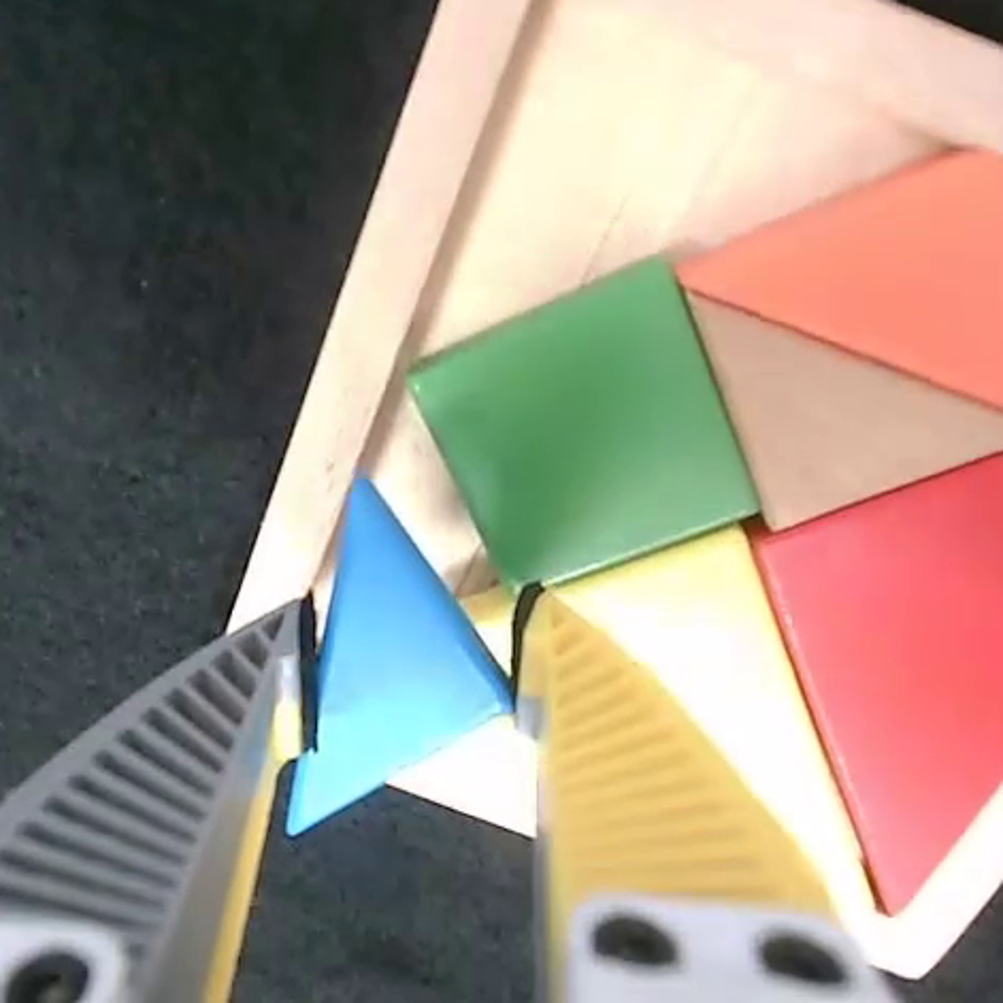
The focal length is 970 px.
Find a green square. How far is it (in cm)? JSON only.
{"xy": [578, 418], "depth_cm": 12.4}
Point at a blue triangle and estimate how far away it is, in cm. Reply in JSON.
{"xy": [412, 682], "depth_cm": 11.3}
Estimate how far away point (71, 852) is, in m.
0.085
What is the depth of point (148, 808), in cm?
9.0
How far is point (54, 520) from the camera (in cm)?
14.6
